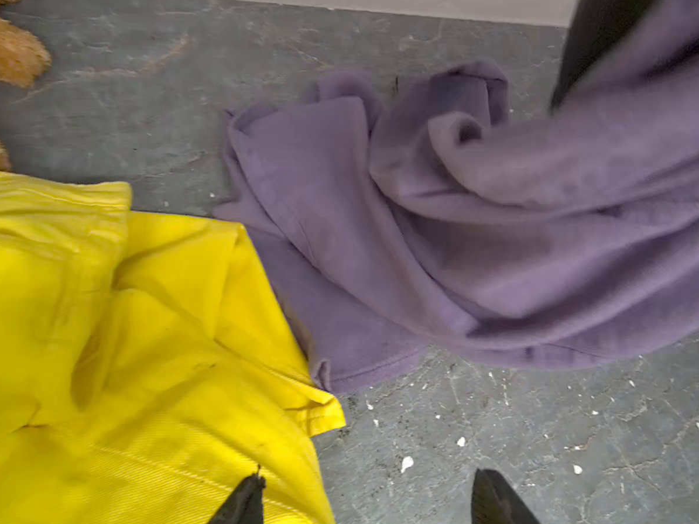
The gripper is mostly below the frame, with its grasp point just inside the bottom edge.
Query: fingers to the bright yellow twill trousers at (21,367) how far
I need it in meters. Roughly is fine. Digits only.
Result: 0.20
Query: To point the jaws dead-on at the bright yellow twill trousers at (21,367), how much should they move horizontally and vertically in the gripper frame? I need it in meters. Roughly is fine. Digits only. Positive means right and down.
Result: [-0.17, 0.04]
